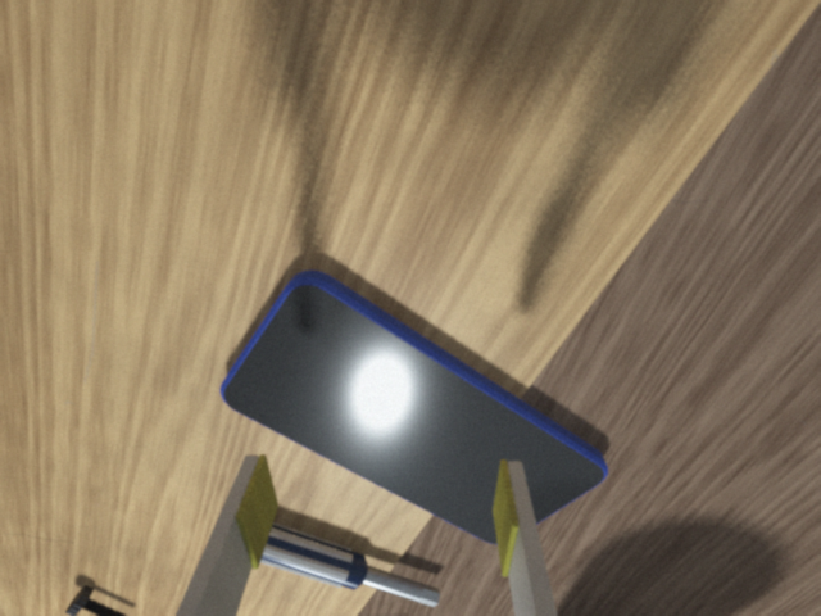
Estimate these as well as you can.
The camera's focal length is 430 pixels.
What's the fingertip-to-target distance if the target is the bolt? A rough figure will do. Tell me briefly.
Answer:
Straight-line range from the fingertips to the bolt: 10 inches.
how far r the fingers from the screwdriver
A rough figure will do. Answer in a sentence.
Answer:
The gap between the jaw tips and the screwdriver is about 5 inches.
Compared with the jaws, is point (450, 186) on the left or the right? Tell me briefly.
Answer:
Relative to the gripper, point (450, 186) is on the right.
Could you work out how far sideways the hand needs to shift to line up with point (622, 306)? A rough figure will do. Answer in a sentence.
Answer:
The sideways correction needed to align the end effector with point (622, 306) is 3 inches to the right.
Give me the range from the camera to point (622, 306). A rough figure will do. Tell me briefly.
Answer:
Along the camera's viewing axis, point (622, 306) is 6 inches out.
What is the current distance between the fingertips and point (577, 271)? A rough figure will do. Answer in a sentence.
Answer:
Measured at the fingertips, my distance to point (577, 271) is 3 inches.
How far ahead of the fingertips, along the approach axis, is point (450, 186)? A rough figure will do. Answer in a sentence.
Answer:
Depth-wise, along the approach, point (450, 186) lies in front of the fingers by 2 inches.
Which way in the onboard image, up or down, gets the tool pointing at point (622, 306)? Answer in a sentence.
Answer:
In the gripper's camera frame, the direction toward point (622, 306) is up.
